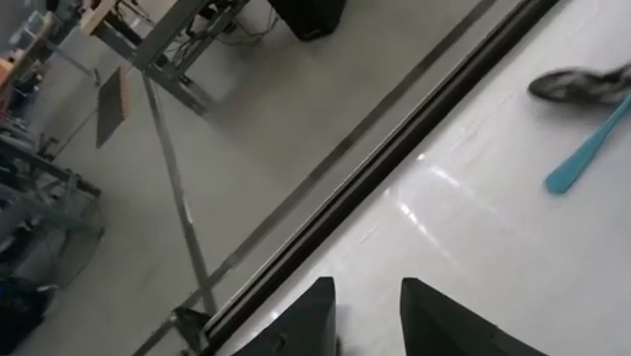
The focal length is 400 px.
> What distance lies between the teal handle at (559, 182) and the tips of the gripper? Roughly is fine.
approximately 25 cm
